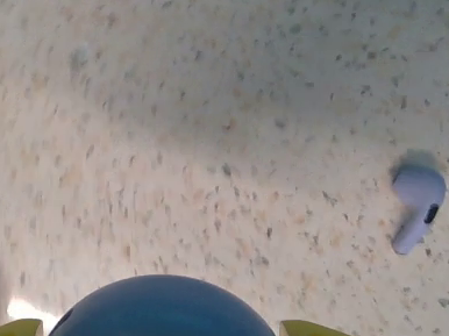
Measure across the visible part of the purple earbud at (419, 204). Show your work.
Physical size ≈ 2.9 cm
Opposite edges: (419, 162), (419, 241)
Apparent size = 241 - 162 = 79 px
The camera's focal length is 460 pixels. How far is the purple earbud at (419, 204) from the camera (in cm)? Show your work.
Depth = focal length · physical size / apparent size = 460 · 2.9 / 79 = 16.9 cm
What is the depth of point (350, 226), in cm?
17.3
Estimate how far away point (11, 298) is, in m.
0.194
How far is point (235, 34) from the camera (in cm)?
17.0
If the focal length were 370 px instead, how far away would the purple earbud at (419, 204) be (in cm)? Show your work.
Depth = focal length · physical size / apparent size = 370 · 2.9 / 79 = 13.6 cm
